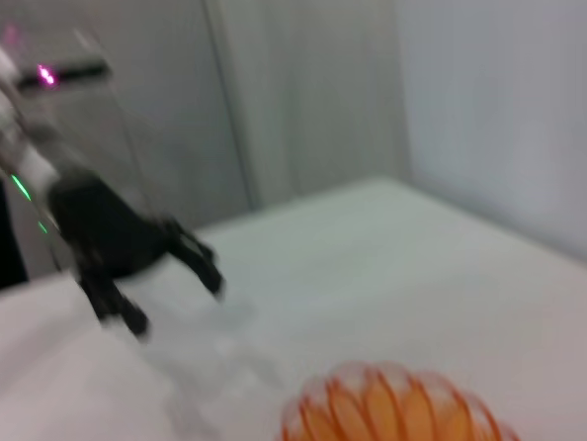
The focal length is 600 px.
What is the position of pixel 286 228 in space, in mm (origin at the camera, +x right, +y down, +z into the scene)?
(-11, 12, 853)

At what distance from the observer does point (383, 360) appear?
0.543m

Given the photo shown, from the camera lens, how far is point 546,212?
2.304ft

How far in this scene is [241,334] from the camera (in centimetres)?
61.4

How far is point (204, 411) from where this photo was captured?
513mm

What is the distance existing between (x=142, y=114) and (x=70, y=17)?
13.74 inches

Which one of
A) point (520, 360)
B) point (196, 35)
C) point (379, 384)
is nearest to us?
point (379, 384)

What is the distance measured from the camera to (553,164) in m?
0.671

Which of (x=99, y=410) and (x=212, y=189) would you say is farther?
(x=212, y=189)

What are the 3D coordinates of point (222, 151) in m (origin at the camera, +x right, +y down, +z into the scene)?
(-0.247, -0.241, 2.094)

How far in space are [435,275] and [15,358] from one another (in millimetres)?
458

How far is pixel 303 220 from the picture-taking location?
87.6 cm

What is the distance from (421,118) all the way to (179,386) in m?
0.535

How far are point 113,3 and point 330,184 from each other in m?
0.893

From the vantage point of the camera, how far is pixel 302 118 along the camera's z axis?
5.140ft

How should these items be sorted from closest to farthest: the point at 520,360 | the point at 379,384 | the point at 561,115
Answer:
the point at 379,384 < the point at 520,360 < the point at 561,115

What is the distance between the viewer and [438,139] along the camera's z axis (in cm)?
85.9

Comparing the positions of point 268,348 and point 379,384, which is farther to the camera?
point 268,348

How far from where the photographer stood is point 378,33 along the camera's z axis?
1.159m

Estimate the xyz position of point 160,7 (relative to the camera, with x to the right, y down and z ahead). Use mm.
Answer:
(-411, -659, 1865)

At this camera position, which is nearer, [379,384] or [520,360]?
[379,384]

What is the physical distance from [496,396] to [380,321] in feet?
0.478

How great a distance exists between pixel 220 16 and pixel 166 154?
0.489m
